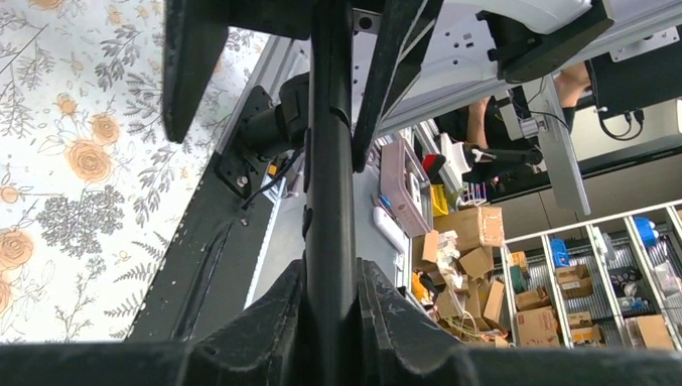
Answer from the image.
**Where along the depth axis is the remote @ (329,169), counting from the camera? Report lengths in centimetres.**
About 12.5 centimetres.

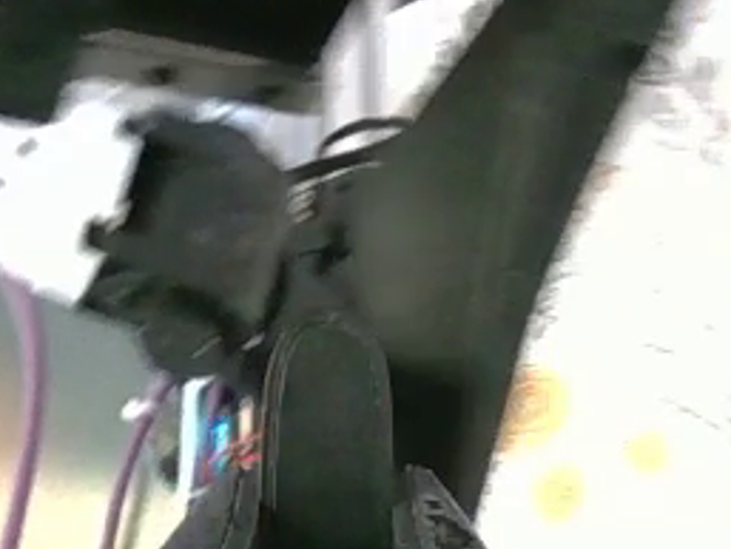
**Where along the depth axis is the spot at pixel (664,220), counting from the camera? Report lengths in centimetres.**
About 50.6 centimetres.

